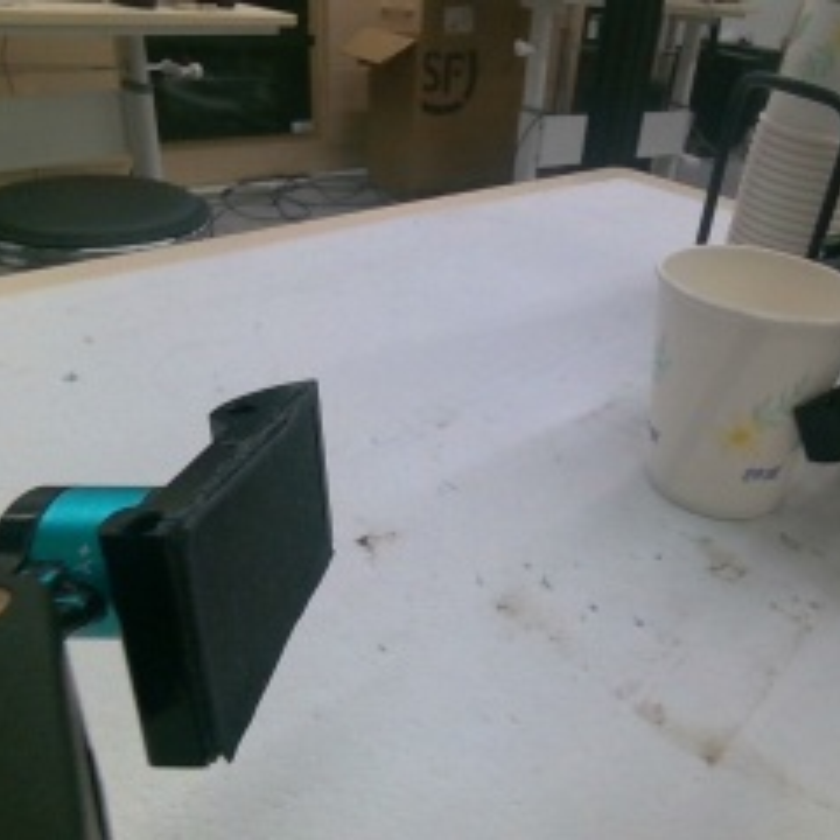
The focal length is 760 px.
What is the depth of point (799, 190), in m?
0.371
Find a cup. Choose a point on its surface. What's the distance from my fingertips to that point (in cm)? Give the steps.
Where the fingertips would meet: at (600, 470), depth: about 11.4 cm
Cup: at (719, 407), depth: about 25.0 cm
Ahead = object depth - fingertip depth = 25.0 - 11.4 = 13.6 cm
Right of the fingertips: about 5.0 cm
Down from the fingertips: about -1.2 cm
Distance = sqrt(ahead^2 + right^2 + down^2) = sqrt(13.6^2 + 5.0^2 + (-1.2)^2) = 14.5 cm
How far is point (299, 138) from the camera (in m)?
2.748
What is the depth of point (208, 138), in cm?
254.5
